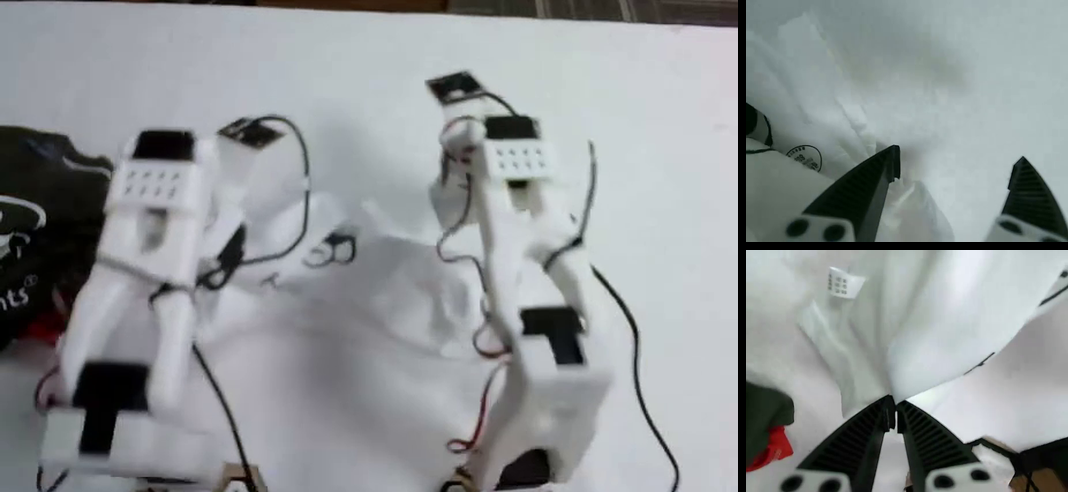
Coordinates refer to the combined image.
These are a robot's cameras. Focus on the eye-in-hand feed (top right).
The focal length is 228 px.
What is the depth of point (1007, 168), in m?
0.18
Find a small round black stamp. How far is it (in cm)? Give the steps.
Position in the image: (806, 157)
Opposite edges: (794, 147), (821, 163)
Apparent size = √((821 - 794)² + (163 - 147)²) = 31 px
Real size ≈ 2.4 cm
Depth = focal length × real size / apparent size = 228 × 2.4 / 31 = 17.7 cm
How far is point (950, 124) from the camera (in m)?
0.17
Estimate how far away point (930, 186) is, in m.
0.19
